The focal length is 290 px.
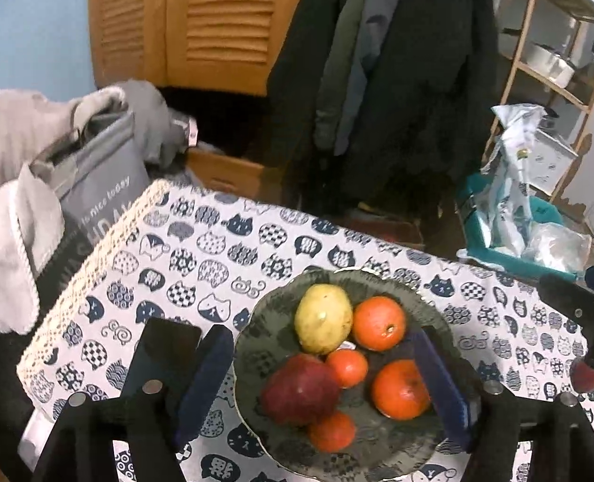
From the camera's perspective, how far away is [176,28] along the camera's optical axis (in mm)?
548

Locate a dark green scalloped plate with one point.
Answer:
(272, 442)

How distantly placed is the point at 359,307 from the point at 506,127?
42.7cm

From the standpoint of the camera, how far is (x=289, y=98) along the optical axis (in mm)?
535

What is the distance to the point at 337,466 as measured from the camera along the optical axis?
0.734 feet

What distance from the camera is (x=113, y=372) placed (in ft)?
0.864

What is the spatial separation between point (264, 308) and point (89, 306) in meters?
0.241

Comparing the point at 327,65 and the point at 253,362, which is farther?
the point at 327,65

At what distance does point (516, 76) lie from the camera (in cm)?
66.2

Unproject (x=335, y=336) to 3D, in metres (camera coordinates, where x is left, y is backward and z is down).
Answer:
(-0.039, -0.289, 0.100)

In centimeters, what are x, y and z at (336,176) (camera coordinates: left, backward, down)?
(-8.8, -63.5, -14.6)

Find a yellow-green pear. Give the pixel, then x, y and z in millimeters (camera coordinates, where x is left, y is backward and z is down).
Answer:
(323, 318), at (-27, -288, 80)

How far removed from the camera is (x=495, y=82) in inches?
16.81

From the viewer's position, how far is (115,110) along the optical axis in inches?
19.90

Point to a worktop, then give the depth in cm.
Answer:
(192, 263), 37.9 cm

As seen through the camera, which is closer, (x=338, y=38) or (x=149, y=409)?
(x=149, y=409)

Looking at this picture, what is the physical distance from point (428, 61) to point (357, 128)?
187 mm

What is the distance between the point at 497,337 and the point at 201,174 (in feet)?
2.878

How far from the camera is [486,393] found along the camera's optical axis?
6.5cm

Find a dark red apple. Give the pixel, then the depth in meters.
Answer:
[300, 390], 0.225 meters

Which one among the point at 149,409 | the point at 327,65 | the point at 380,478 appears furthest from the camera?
the point at 327,65
